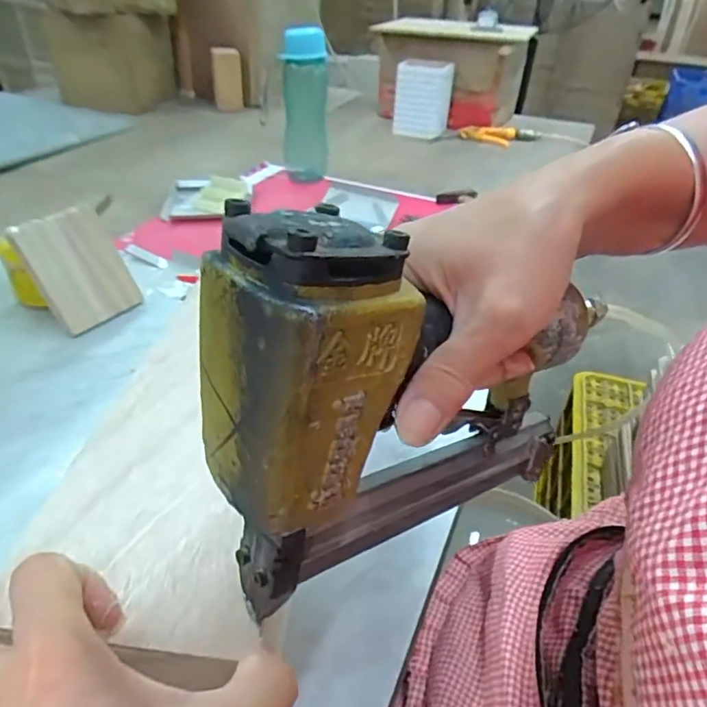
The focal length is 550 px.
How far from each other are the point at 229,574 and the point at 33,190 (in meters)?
0.858

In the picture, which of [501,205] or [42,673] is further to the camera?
[501,205]

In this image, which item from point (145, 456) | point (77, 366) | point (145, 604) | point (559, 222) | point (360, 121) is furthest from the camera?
point (360, 121)

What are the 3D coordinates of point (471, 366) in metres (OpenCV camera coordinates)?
(0.044, 0.005, 0.204)

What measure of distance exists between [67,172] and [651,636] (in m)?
1.067

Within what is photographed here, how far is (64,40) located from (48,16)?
0.051 metres

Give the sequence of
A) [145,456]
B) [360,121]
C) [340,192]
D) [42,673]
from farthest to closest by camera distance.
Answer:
[360,121] > [340,192] > [145,456] > [42,673]

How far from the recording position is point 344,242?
16.0 cm

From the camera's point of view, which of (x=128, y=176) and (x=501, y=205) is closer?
(x=501, y=205)

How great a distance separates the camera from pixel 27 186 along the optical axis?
891mm

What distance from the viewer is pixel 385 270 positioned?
16.6cm

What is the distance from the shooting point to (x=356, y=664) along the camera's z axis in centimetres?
31.1

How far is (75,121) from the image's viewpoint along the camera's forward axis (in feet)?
3.801

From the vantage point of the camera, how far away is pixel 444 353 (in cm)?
20.5

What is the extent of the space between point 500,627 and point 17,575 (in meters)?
0.282

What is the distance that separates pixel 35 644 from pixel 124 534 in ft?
0.290

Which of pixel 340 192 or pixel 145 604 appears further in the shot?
pixel 340 192

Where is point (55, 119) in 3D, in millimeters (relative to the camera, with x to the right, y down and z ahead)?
(-624, -489, 1144)

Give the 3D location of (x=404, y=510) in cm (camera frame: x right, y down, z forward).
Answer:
(2.5, 7.7, 26.7)

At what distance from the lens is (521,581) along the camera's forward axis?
1.200 ft

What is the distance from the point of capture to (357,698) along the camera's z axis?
0.299 m

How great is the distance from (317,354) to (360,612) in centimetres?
23.3

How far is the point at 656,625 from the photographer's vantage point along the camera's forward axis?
0.158 m
